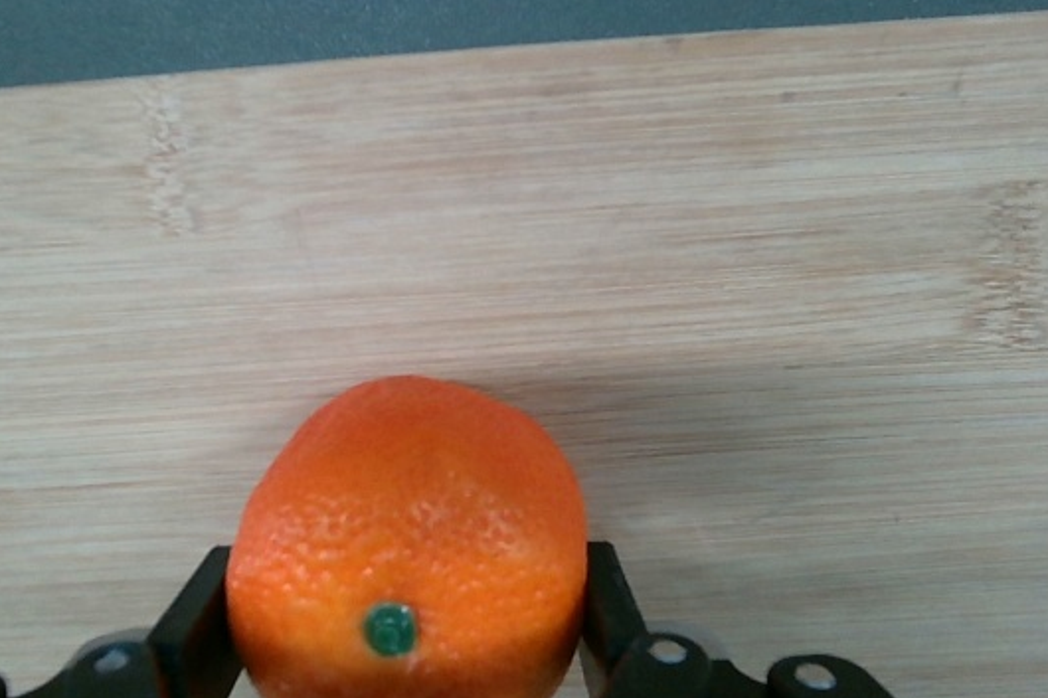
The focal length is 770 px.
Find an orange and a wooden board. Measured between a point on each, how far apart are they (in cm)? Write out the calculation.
Orange: pixel (406, 580), depth: about 11.7 cm
Wooden board: pixel (776, 267), depth: about 16.7 cm
Difference across the image: about 9.2 cm
Depth difference = 16.7 - 11.7 = 5.0 cm
Distance = sqrt(difference across the image^2 + depth difference^2) = sqrt(9.2^2 + 5.0^2) = 10.5 cm
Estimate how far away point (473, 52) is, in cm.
16.4
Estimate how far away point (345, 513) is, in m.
0.12
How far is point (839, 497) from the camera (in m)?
0.17
